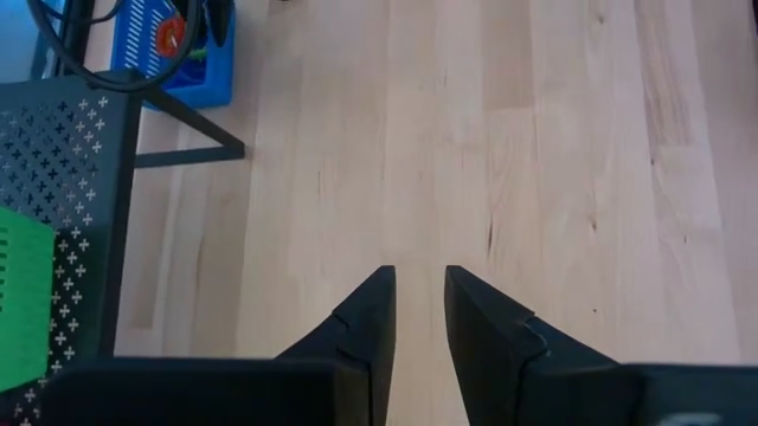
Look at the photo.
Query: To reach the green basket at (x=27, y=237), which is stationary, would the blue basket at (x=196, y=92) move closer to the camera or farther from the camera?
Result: closer
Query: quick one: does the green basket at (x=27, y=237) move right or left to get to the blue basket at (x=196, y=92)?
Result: right
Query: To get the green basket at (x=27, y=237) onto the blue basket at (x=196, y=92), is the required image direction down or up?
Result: up
